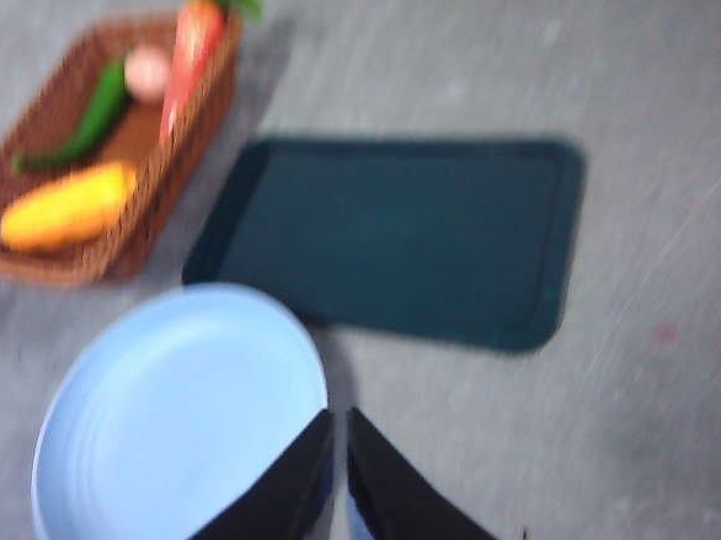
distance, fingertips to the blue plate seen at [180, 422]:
26.9 cm.
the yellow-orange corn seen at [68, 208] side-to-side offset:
Left 21.0 cm.
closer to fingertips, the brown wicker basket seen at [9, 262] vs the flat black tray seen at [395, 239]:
The flat black tray.
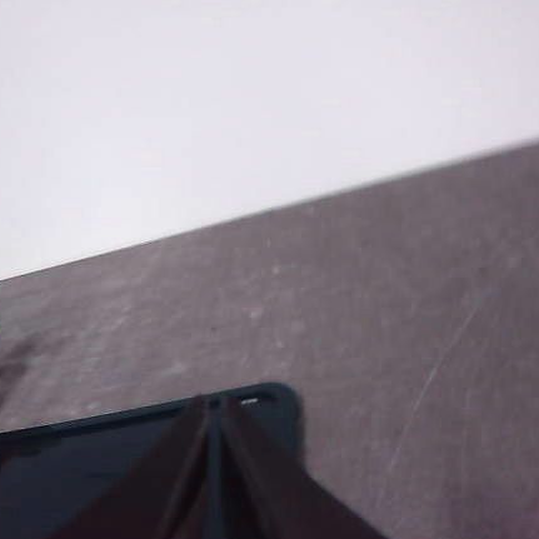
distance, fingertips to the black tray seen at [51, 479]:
29.9 cm.
